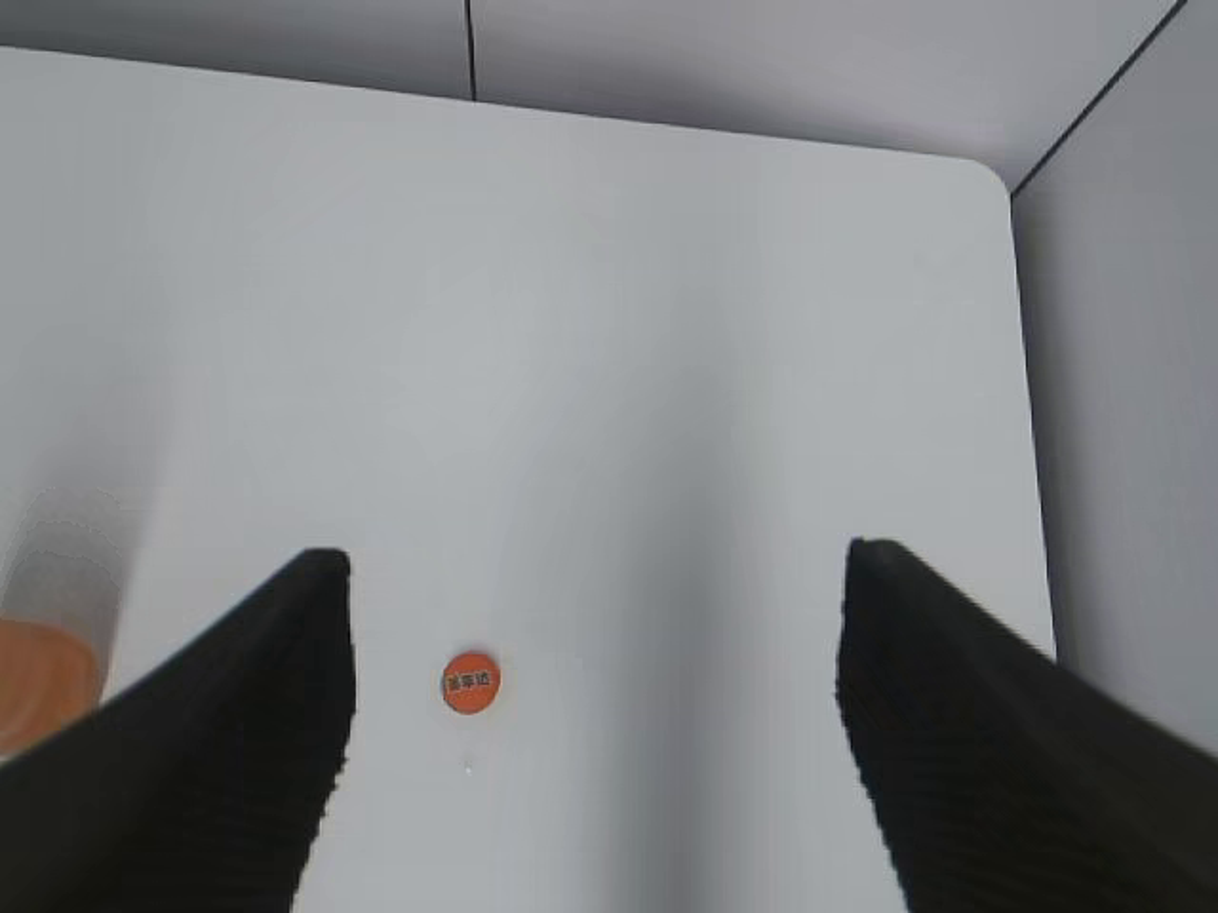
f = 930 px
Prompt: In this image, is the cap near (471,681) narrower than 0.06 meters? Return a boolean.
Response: True

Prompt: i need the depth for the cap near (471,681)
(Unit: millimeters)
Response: 486 millimeters.

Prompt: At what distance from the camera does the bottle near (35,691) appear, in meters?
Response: 0.43 meters.

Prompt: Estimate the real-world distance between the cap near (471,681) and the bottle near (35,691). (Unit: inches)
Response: 8 inches.

